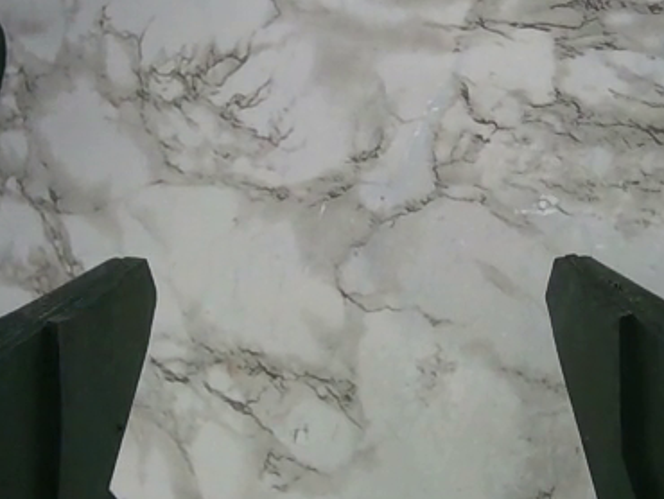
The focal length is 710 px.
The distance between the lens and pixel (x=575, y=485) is 9in.
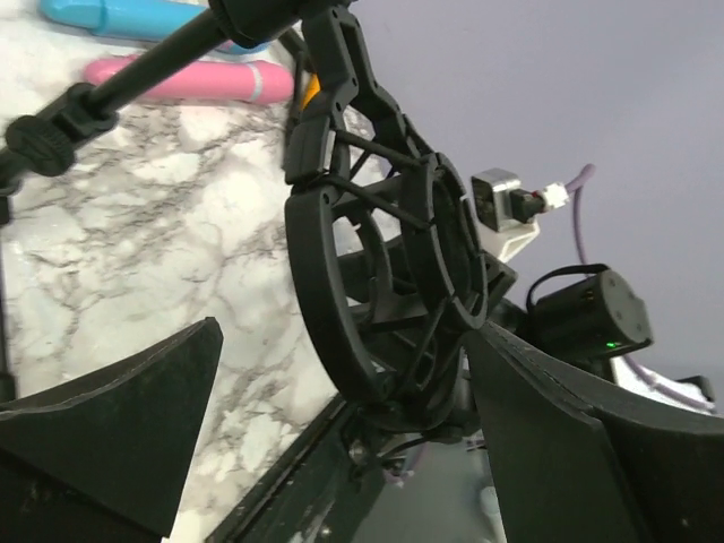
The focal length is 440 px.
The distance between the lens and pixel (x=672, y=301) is 27in.
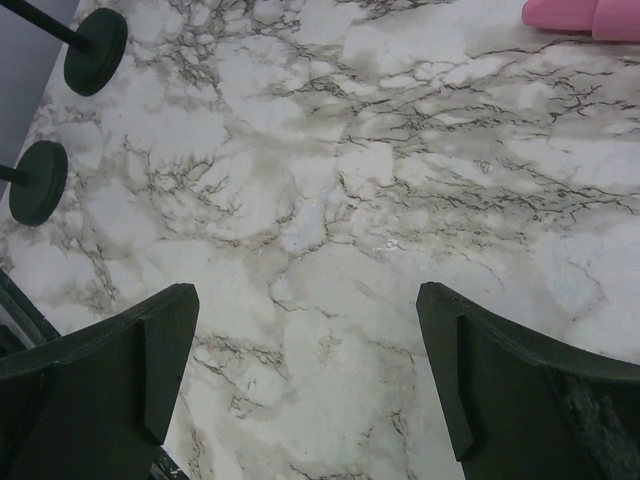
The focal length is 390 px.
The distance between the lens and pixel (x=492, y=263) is 8in.
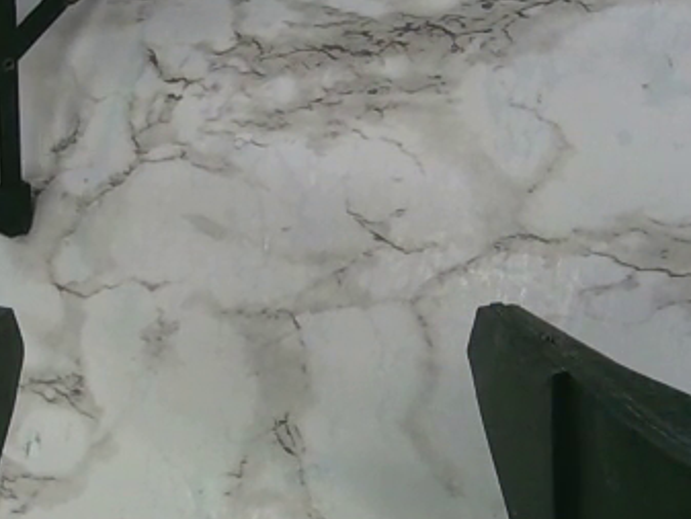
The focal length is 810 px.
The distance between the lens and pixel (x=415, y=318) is 10in.
